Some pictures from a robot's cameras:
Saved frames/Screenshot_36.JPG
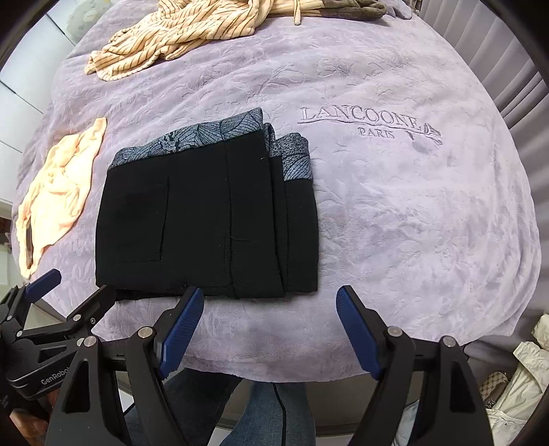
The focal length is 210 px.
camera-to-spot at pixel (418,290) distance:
194 mm.
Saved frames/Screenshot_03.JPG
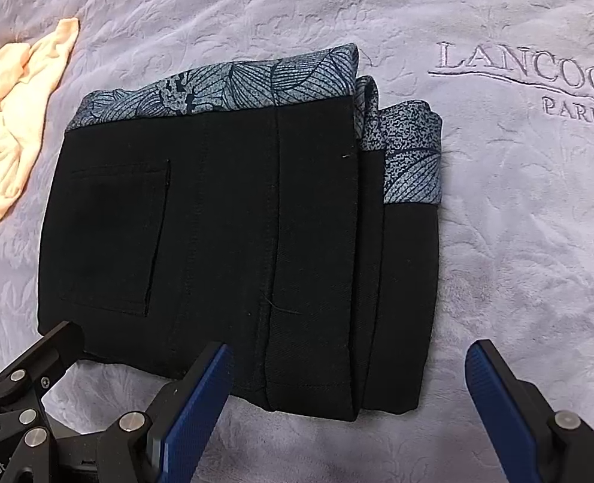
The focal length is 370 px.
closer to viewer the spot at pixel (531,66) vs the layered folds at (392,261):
The layered folds at (392,261).
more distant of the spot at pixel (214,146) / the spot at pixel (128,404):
The spot at pixel (128,404).
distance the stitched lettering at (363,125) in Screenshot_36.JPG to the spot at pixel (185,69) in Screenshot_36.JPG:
380 mm.
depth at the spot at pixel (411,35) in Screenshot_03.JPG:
249 mm.
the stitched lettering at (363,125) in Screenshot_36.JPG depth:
265 mm.
